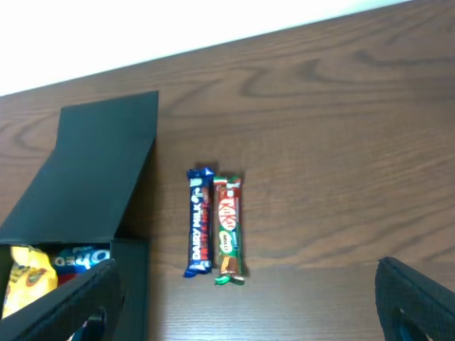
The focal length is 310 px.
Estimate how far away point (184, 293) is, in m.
0.41
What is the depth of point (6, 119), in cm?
59.4
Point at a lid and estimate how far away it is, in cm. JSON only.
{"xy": [68, 210], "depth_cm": 42.4}
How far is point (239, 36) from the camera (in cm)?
49.1
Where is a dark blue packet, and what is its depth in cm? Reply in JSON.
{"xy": [201, 175], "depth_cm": 42.9}
